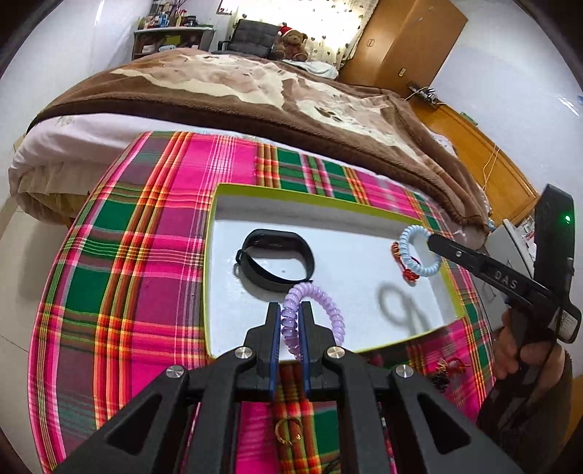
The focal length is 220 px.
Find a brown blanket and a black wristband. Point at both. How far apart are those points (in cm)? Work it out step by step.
Brown blanket: at (195, 91), depth ≈ 47.8 cm
Black wristband: at (266, 239), depth ≈ 19.2 cm
Offset across the image ≈ 50.6 cm
Depth offset = 47.8 − 19.2 = 28.6 cm
Straight-line distance = √(offset across the image² + depth offset²) = √(50.6² + 28.6²) = 58.1 cm
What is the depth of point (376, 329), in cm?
19.1
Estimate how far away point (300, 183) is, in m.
0.281
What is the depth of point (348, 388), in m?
0.057
